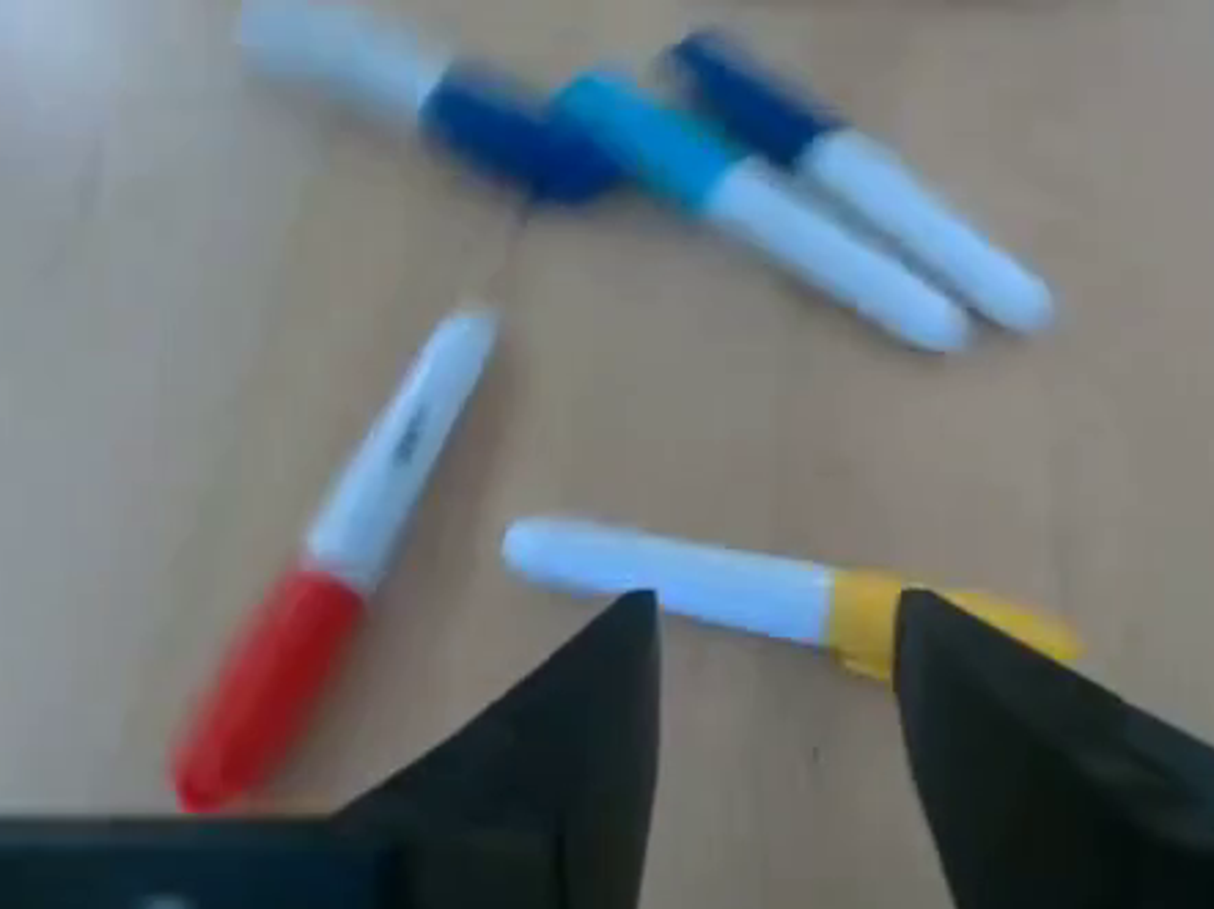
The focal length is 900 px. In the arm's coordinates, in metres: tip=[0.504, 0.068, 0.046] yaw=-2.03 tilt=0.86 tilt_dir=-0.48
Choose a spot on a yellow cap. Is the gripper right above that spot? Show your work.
Yellow cap: at (866, 622)
Going straight down, the gripper lands at: (743, 716)
Error right in the picture ≈ 0.018 m
Error up in the picture ≈ 0.011 m
Picture right, in the arm's axes = (cos(yaw), sin(yaw)) = (cos(-2.03), sin(-2.03)) = (-0.443, -0.896)
Picture up, in the arm's axes = (-sin(yaw), cos(yaw)) = (0.896, -0.443)
Move = error right × picture right + error up × picture up = 0.018 × (-0.443, -0.896) + 0.011 × (0.896, -0.443) = (0.002, -0.021) m
New position = tip + move = (0.504, 0.068) + (0.002, -0.021) = (0.506, 0.047) m
Length of the move = √(0.002² + (-0.021)²) = 0.021 m
Lined up (within 0.02 m)? 0.021 ≥ 0.02, so no
